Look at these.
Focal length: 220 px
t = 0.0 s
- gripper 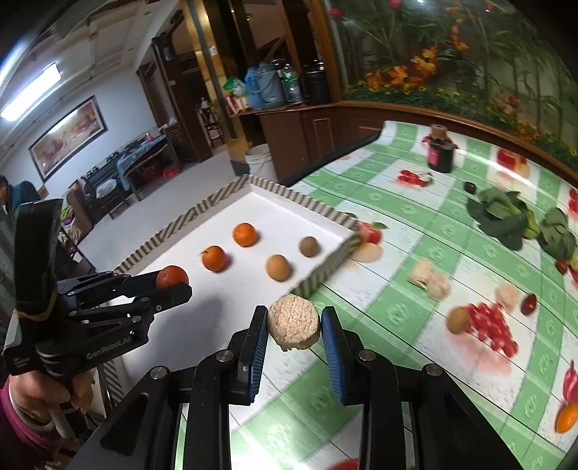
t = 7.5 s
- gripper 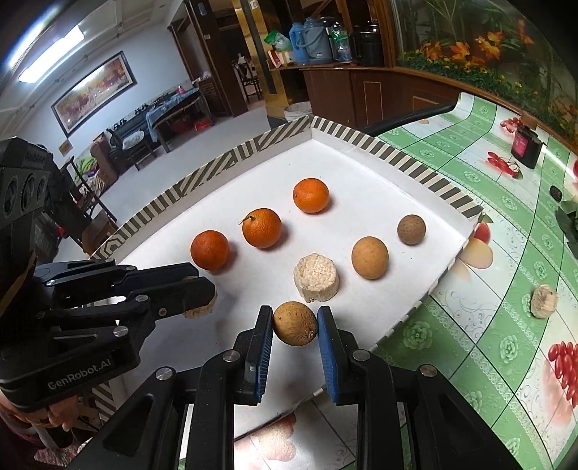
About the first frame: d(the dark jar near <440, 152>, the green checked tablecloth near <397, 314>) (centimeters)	33.9
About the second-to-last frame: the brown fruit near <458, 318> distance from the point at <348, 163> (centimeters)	36.9
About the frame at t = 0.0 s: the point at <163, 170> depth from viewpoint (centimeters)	322.0
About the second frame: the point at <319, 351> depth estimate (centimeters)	12.9
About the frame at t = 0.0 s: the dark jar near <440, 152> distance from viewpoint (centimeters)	31.9
